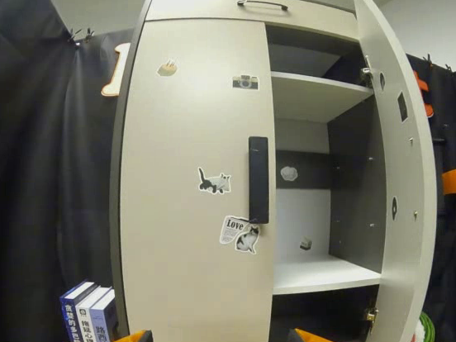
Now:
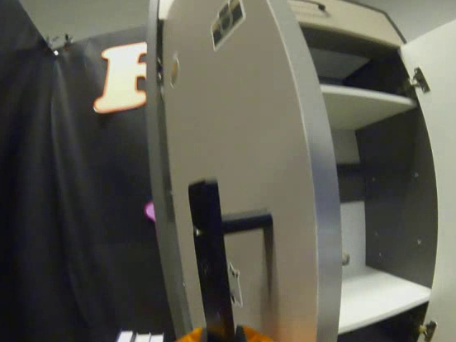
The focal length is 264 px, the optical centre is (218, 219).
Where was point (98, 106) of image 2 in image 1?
[105, 91]
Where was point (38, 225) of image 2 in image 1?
[39, 186]
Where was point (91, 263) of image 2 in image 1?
[78, 224]
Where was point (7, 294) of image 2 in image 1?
out of view
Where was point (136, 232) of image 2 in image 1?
hidden
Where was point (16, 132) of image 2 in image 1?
[35, 105]
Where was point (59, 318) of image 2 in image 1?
[41, 271]
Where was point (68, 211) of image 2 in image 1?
[66, 176]
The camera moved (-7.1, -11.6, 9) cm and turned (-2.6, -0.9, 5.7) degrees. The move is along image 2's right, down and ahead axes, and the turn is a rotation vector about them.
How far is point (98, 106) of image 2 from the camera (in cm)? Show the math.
In image 1: (105, 91)
Lens distortion: too large to triangulate
Depth ≈ 64.4 cm
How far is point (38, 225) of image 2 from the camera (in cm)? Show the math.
In image 1: (39, 186)
Lens distortion: too large to triangulate
Depth ≈ 61.7 cm
